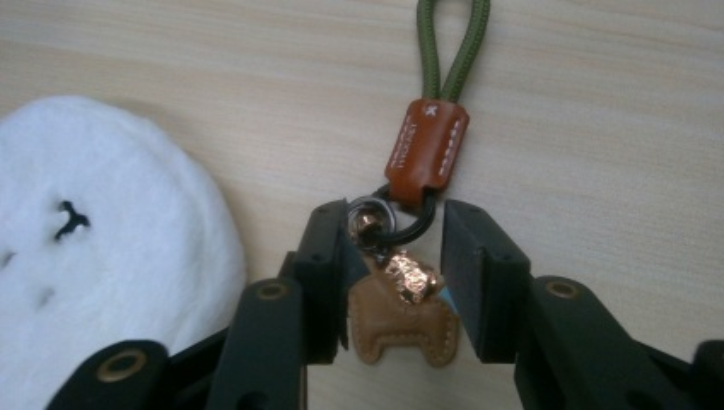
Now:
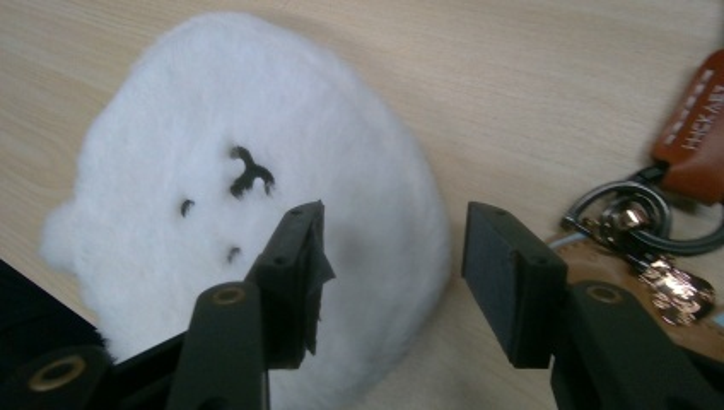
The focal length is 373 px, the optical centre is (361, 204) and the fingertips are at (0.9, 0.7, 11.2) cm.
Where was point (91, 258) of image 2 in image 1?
out of view
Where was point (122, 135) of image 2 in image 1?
out of view
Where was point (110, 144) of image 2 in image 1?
out of view
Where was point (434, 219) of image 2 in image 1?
[221, 241]
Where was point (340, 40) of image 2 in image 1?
[173, 112]
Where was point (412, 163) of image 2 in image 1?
[203, 197]
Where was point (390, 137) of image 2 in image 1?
[185, 178]
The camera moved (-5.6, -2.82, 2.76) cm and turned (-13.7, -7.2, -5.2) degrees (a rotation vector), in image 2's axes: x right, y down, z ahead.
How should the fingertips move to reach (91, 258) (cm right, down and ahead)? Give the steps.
Same point in image 1: out of view, so can't triangulate
Estimated depth ≈ 16.3 cm
Right of the camera = (x - centre x) * depth / focal length = (91 - 361) * 16.3 / 373 = -11.8 cm
Down from the camera = (y - centre y) * depth / focal length = (258 - 204) * 16.3 / 373 = 2.4 cm
From the fingertips = (right, down, depth) - fingertips = (-11.8, 2.4, 16.3) - (0.9, 0.7, 11.2) = (-12.7, 1.7, 5.1) cm
Is that point where the fingertips would close? no
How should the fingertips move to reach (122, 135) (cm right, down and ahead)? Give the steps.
Same point in image 1: out of view, so can't triangulate
Estimated depth ≈ 15.9 cm
Right of the camera = (x - centre x) * depth / focal length = (122 - 361) * 15.9 / 373 = -10.2 cm
Down from the camera = (y - centre y) * depth / focal length = (135 - 204) * 15.9 / 373 = -2.9 cm
From the fingertips = (right, down, depth) - fingertips = (-10.2, -2.9, 15.9) - (0.9, 0.7, 11.2) = (-11.1, -3.6, 4.7) cm
Is that point where the fingertips would close? no
